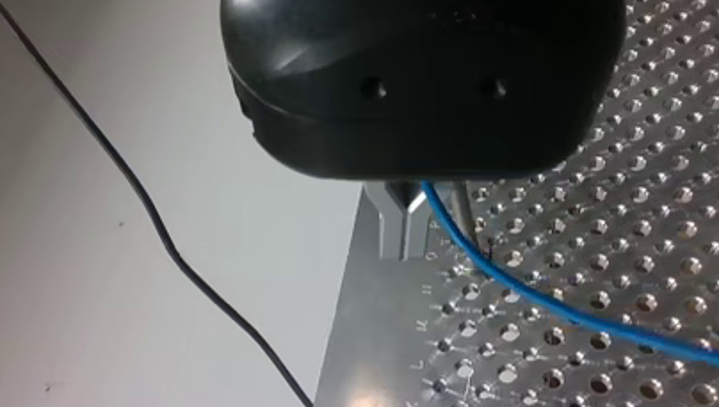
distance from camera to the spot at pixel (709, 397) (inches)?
8.7 inches
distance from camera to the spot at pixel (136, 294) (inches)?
44.5 inches
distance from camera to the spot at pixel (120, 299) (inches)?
44.8 inches
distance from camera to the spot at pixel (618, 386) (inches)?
9.2 inches
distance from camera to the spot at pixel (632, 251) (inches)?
10.4 inches
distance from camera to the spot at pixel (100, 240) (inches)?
49.2 inches
